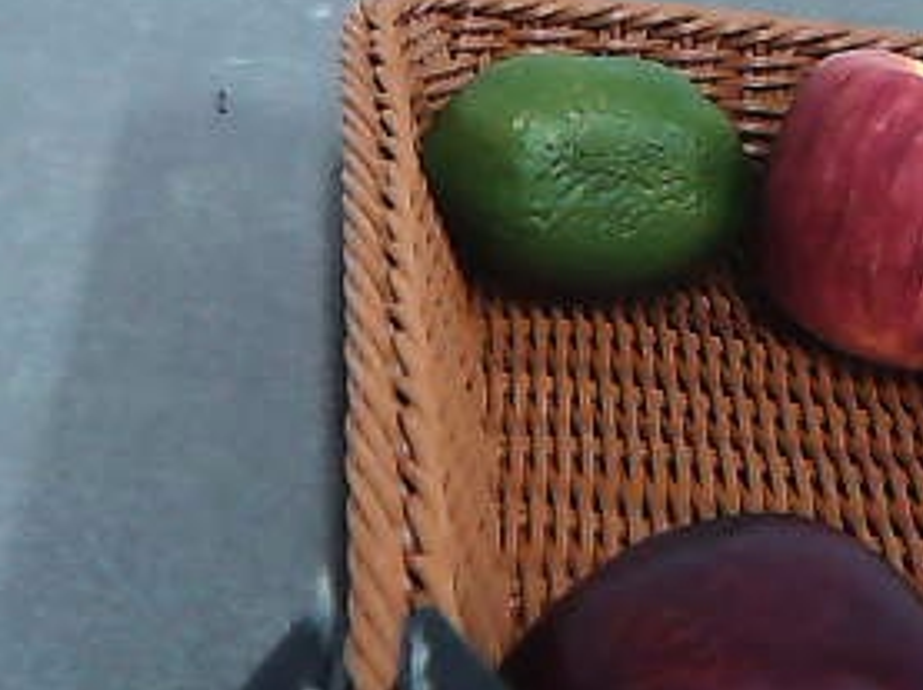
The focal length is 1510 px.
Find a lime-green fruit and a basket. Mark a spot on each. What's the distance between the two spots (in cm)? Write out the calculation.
Lime-green fruit: at (591, 178), depth ≈ 34.6 cm
Basket: at (524, 431), depth ≈ 33.1 cm
Offset across the image ≈ 5.9 cm
Depth offset = 34.6 − 33.1 = 1.5 cm
Straight-line distance = √(offset across the image² + depth offset²) = √(5.9² + 1.5²) = 6.1 cm
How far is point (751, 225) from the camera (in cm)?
37.4
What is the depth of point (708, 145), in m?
0.36
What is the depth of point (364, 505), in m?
0.22
